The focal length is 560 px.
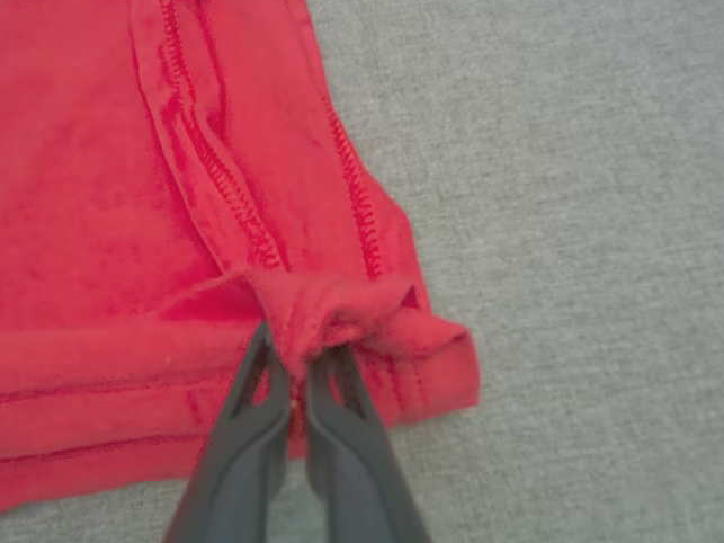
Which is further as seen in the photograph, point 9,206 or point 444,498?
point 9,206

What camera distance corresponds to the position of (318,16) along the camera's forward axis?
0.193 meters

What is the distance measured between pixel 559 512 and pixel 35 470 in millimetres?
124

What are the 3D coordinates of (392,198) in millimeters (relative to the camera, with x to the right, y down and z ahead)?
(8, -21, 161)

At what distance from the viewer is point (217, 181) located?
0.151 m

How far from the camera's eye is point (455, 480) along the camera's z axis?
0.425 ft

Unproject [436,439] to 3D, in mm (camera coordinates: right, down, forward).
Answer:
(18, 40, 133)

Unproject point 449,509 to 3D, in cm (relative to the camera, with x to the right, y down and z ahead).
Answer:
(2.0, 5.5, 12.7)

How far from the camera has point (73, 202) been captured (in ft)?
0.502

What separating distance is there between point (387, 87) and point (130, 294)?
0.333ft

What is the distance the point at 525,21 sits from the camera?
19.4 cm

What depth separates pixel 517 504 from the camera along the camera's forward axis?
0.129 meters

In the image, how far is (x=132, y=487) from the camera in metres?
0.125

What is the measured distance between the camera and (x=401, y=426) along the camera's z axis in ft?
0.438

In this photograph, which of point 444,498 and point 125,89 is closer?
point 444,498

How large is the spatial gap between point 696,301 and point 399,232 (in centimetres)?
8.0

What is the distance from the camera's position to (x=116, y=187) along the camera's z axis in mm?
156

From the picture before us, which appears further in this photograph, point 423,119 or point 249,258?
point 423,119

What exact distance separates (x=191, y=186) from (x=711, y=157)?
0.151 meters

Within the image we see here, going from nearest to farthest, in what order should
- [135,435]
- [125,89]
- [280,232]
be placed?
[135,435] → [280,232] → [125,89]

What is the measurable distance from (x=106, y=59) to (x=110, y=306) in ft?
0.287

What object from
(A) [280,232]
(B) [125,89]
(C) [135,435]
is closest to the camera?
(C) [135,435]

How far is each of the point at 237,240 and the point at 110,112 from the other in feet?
0.216
